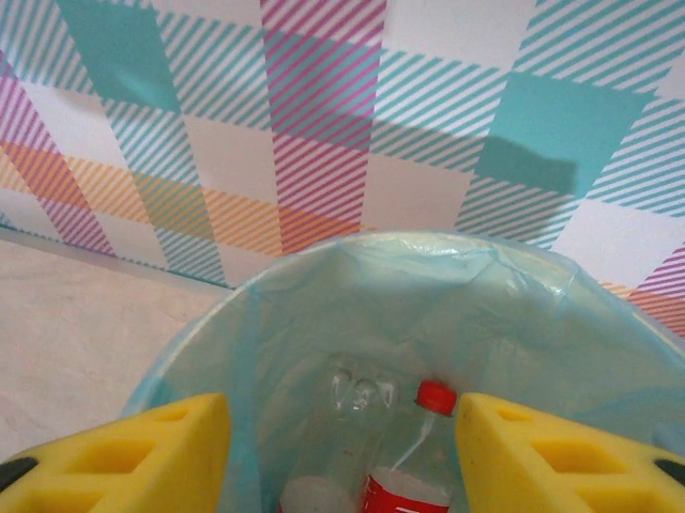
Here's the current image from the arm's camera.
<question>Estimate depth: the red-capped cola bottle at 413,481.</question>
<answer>Around 313 millimeters.</answer>
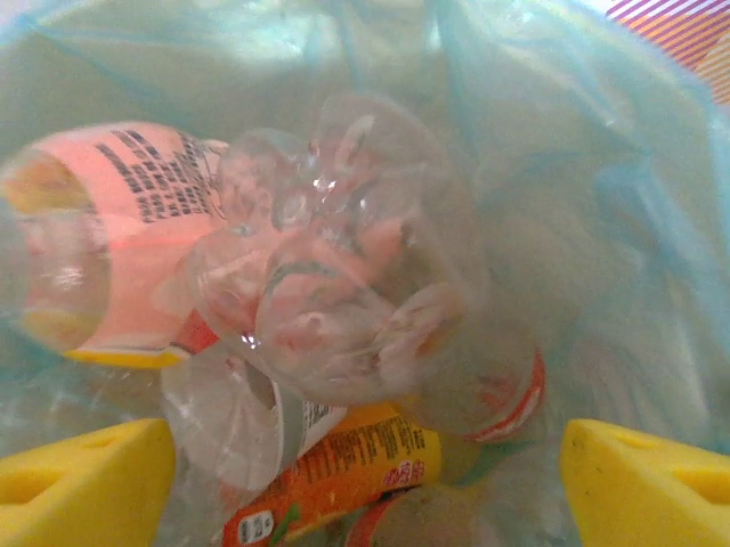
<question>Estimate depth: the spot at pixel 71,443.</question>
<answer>Around 78 millimeters.</answer>
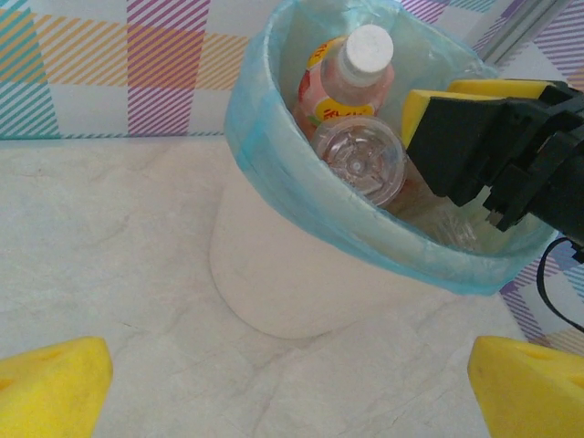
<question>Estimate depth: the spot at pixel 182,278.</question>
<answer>Around 444 millimeters.</answer>
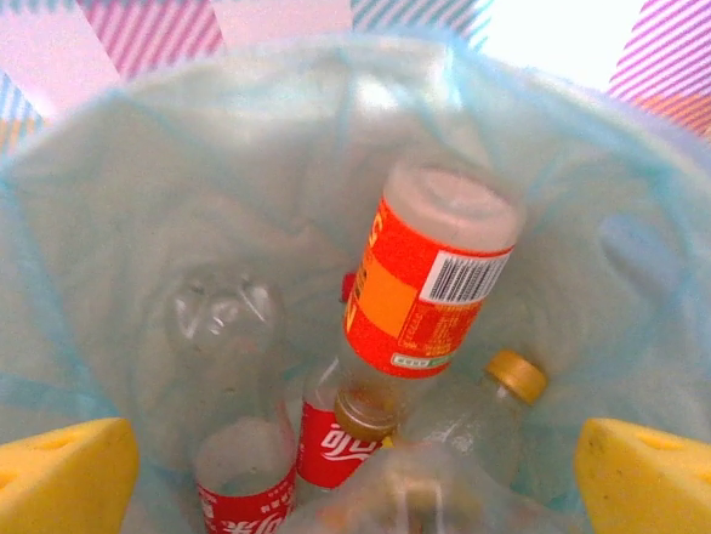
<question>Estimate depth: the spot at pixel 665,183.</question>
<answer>Around 143 millimeters.</answer>
